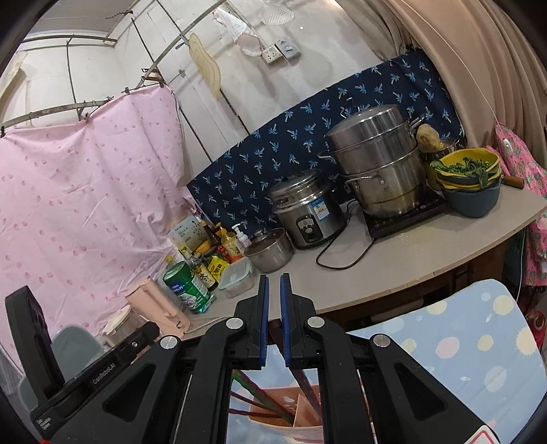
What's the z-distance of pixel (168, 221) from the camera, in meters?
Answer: 1.018 m
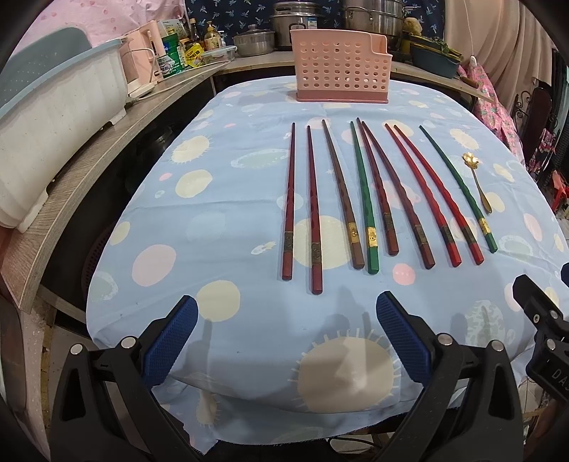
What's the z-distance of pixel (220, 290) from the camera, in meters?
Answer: 0.153 m
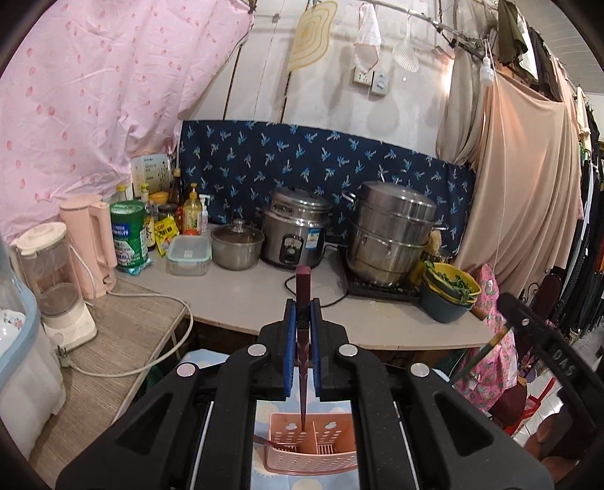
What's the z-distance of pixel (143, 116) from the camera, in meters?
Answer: 0.608 m
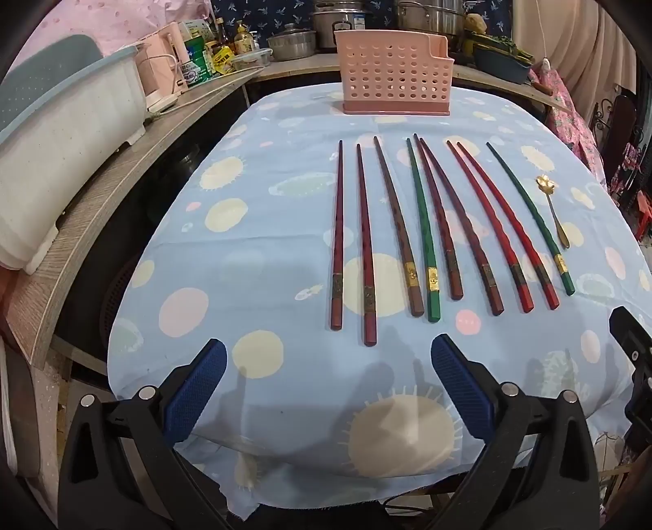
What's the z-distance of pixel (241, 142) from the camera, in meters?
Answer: 0.336 m
